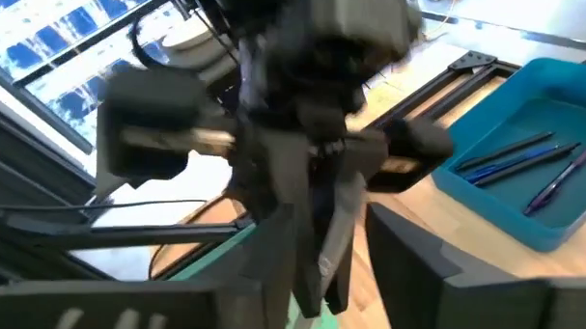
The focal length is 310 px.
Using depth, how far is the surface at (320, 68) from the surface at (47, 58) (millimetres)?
3269 millimetres.
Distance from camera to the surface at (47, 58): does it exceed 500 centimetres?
No.
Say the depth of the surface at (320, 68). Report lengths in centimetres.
14 centimetres.
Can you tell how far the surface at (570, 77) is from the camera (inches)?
17 inches.
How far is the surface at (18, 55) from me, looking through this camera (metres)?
2.51 metres.
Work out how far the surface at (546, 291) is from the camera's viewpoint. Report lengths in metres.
0.04 metres.
